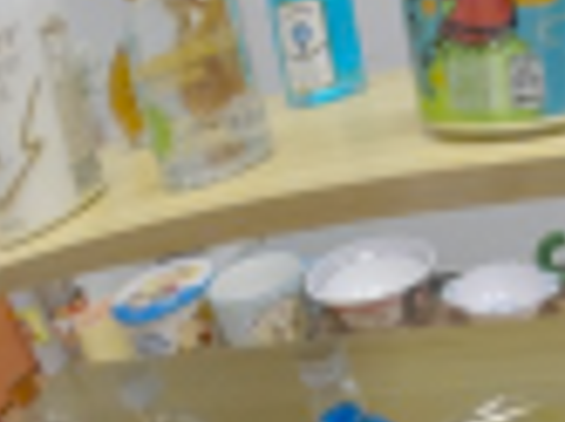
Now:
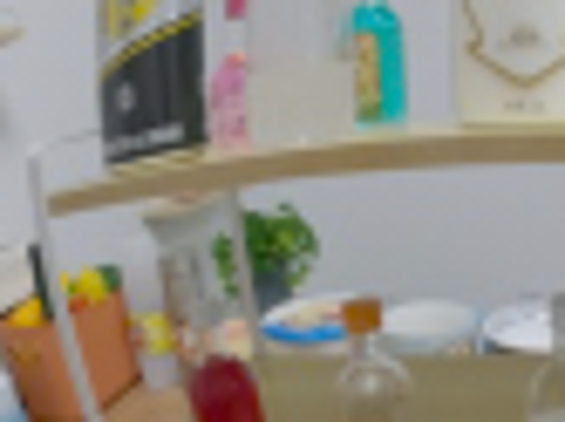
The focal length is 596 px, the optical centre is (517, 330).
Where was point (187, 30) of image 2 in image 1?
out of view
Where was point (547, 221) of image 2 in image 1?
hidden
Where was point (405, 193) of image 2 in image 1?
hidden
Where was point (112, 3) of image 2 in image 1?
out of view
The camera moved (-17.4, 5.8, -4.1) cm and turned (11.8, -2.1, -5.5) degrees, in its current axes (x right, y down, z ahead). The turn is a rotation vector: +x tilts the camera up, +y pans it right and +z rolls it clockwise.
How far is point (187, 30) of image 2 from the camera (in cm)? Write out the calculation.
In image 1: out of view, so can't triangulate
Depth: about 20.9 cm
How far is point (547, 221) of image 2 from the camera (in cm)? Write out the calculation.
In image 1: hidden, so can't triangulate
Depth: about 203.8 cm
